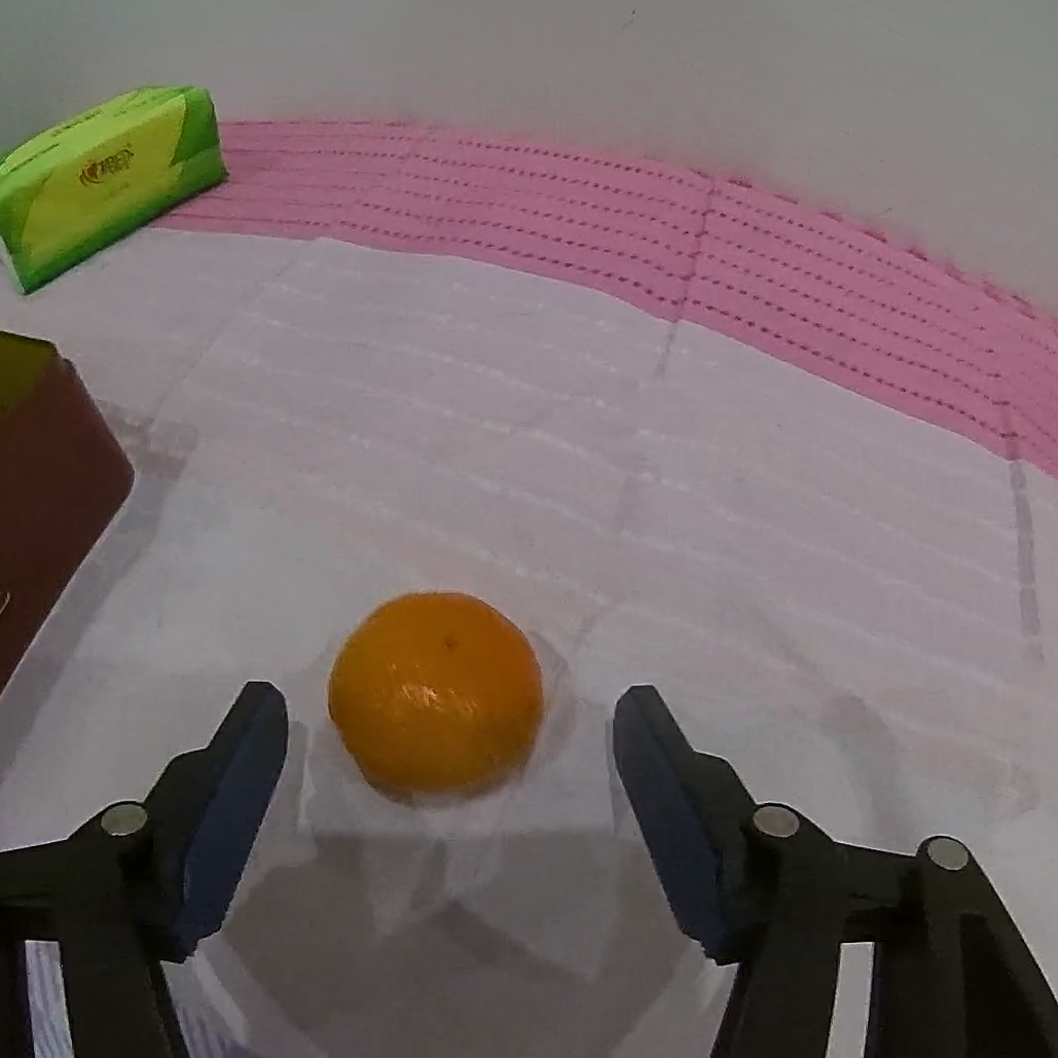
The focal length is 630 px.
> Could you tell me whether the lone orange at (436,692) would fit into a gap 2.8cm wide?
No.
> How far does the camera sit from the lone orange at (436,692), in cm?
10.7cm.
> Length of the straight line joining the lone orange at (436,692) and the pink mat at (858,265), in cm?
27.5cm.
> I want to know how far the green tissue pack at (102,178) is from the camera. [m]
0.251m.
